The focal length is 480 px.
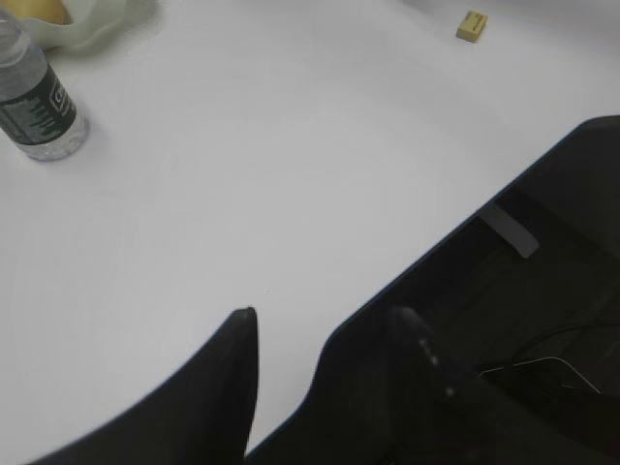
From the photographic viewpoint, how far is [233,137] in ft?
1.410

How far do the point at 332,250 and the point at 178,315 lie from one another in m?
0.123

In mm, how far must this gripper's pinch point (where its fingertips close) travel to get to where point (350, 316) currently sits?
229

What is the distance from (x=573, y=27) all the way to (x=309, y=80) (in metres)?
0.280

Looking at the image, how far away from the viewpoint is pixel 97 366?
328 mm

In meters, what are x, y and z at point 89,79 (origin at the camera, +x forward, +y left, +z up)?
(0.470, 0.216, 0.133)

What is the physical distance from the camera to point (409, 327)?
4.11 inches

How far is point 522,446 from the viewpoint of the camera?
0.211 ft

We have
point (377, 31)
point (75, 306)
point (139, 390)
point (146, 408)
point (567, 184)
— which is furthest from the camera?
point (567, 184)

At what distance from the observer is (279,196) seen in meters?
0.396

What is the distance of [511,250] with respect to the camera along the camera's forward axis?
1.107 m

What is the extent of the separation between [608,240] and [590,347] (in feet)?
0.784

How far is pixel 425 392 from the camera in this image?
8.4cm

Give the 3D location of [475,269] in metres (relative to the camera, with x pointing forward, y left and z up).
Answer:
(1.086, -0.374, -0.122)

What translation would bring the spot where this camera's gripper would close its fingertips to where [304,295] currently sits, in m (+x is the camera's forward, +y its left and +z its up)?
(0.230, 0.006, -0.027)

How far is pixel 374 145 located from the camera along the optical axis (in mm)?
421

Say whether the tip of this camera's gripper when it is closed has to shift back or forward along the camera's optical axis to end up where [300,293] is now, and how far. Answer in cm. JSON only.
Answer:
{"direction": "forward", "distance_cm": 23.1}

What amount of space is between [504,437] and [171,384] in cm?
5.3

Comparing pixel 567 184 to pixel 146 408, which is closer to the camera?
pixel 146 408

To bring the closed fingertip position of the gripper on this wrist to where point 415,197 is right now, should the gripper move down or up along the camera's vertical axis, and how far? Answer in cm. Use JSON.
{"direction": "up", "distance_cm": 4.7}

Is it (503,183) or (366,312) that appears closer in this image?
(366,312)

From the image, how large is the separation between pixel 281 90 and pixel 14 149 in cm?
24.5

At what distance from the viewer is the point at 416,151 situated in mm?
417

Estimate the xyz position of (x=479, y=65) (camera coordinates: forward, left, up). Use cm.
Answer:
(46.9, -16.5, 14.7)

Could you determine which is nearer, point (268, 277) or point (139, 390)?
point (139, 390)

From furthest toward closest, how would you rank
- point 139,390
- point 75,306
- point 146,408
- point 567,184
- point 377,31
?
point 567,184, point 377,31, point 75,306, point 139,390, point 146,408

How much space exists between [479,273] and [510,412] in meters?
1.070
